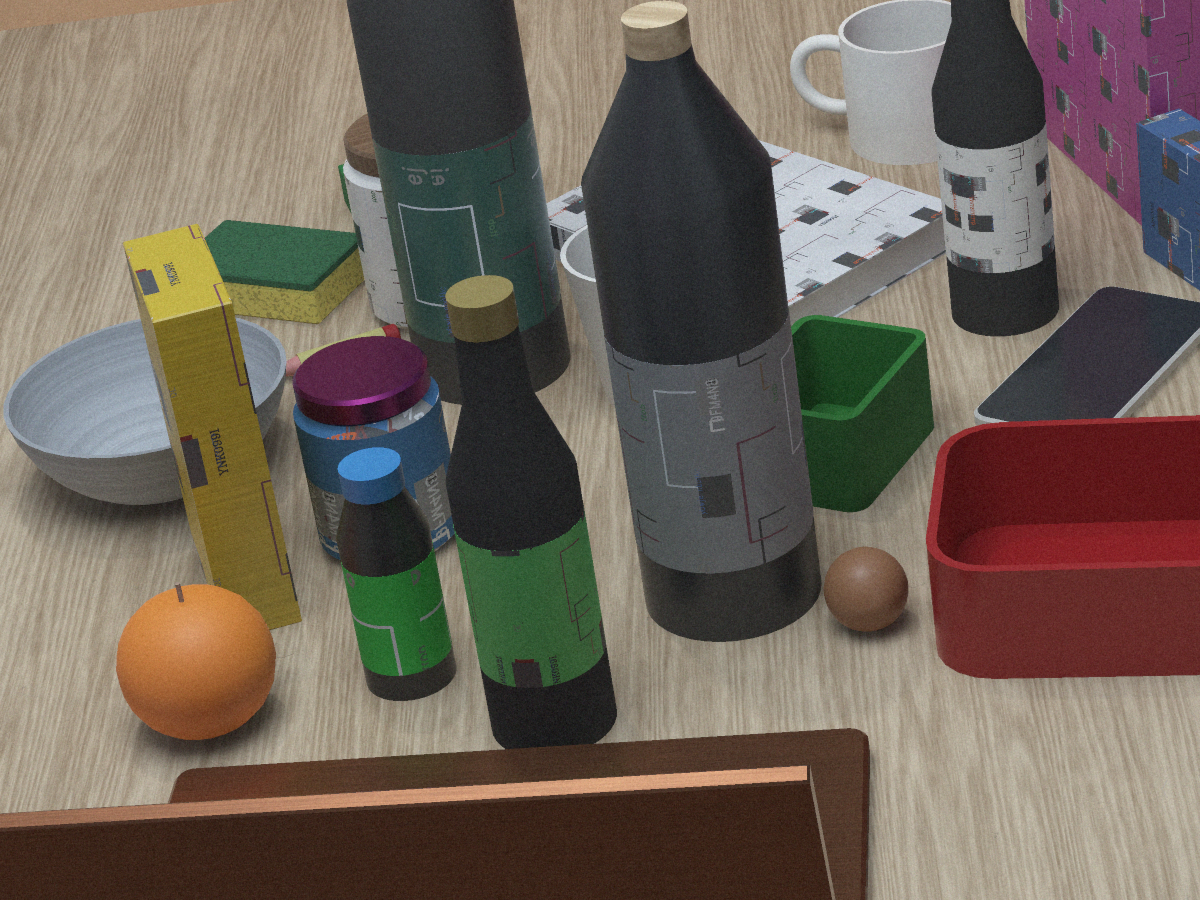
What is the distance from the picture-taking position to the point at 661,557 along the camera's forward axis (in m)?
1.556

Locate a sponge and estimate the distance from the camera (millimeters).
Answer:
(285, 269), 1914 millimeters

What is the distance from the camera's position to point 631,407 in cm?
151.9

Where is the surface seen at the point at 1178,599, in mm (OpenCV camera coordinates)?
(263, 68, 1471)

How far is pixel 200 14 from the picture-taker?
2.354 metres

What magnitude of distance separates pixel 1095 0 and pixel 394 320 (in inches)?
17.47

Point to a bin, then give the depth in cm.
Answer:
(878,423), 164.8 cm

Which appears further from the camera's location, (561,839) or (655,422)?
(655,422)

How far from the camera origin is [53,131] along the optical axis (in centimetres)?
220.8

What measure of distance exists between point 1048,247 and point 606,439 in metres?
0.266

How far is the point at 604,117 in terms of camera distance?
2.106 metres

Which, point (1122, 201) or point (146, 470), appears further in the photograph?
point (1122, 201)

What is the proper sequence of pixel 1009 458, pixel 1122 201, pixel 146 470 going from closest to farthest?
pixel 1009 458 → pixel 146 470 → pixel 1122 201

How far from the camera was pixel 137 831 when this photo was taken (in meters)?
1.173

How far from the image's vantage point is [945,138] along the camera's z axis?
68.53 inches

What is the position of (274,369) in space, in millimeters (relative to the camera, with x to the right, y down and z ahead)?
(-179, -44, 1779)

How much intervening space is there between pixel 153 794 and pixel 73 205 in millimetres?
674

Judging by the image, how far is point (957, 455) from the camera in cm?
158.5

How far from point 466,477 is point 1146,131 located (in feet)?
1.784
